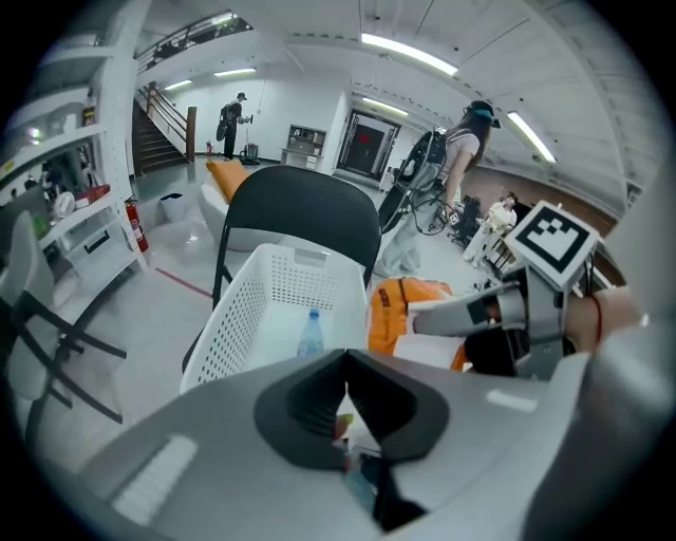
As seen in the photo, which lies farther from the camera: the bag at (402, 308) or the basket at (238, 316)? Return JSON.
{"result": "basket"}
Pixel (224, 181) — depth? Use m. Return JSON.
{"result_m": 1.018}
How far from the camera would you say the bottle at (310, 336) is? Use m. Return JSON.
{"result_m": 0.400}
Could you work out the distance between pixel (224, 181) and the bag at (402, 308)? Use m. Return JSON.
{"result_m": 1.537}
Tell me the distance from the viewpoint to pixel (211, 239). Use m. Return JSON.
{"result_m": 1.192}
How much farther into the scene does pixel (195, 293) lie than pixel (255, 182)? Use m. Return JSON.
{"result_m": 0.429}
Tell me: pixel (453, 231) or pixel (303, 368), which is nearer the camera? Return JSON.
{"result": "pixel (303, 368)"}
